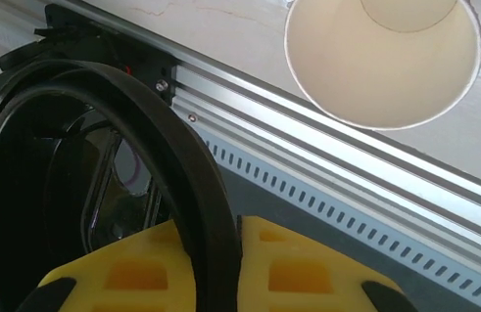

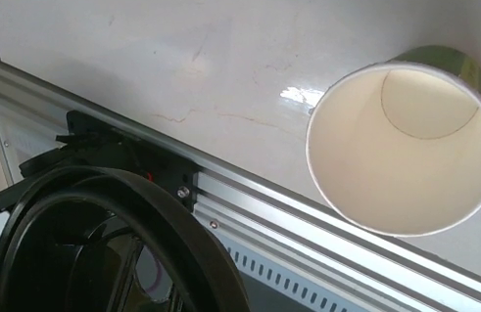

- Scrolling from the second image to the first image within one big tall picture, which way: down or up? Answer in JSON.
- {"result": "down"}
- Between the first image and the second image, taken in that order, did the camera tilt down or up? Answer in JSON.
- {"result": "up"}
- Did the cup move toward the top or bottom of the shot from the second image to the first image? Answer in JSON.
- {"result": "top"}
